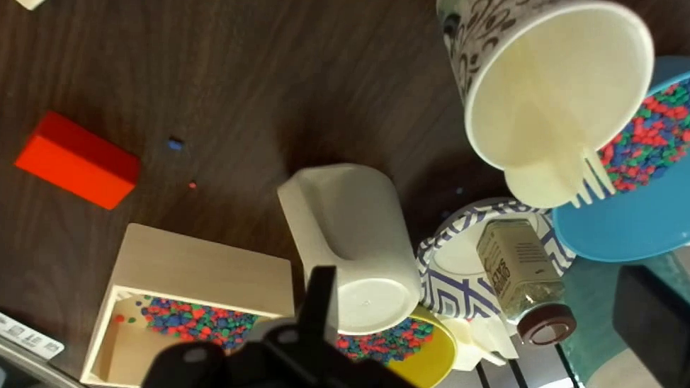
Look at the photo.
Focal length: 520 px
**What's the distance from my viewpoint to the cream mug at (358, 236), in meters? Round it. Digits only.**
0.35

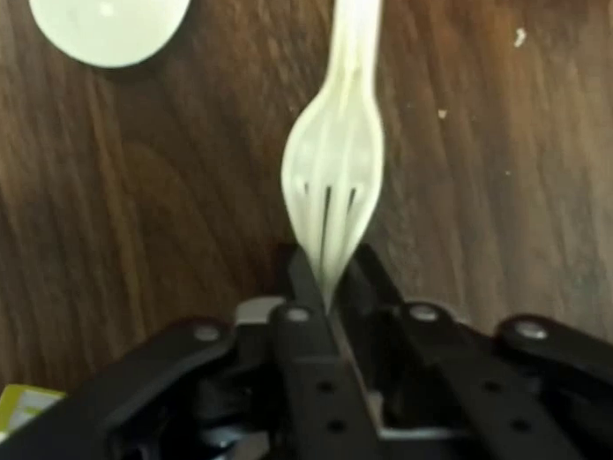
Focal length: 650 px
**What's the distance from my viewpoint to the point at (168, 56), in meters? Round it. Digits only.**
0.16

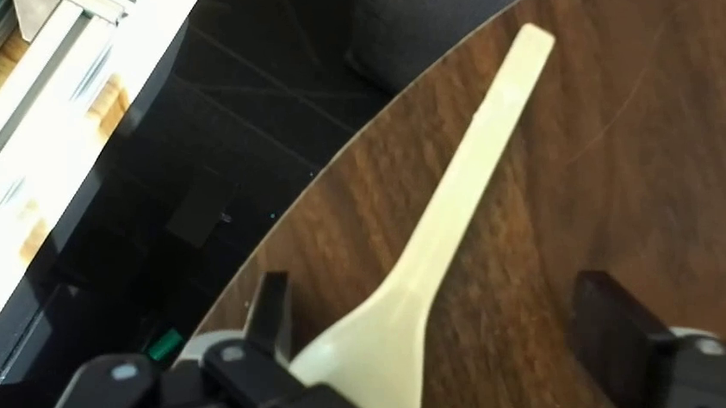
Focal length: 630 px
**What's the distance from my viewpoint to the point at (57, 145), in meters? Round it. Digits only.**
0.40

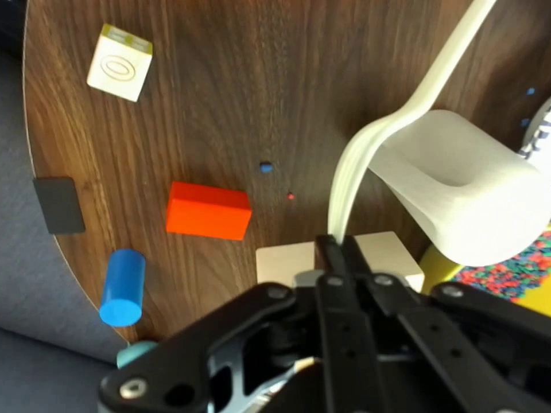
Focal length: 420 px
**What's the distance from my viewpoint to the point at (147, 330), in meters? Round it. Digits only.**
0.43

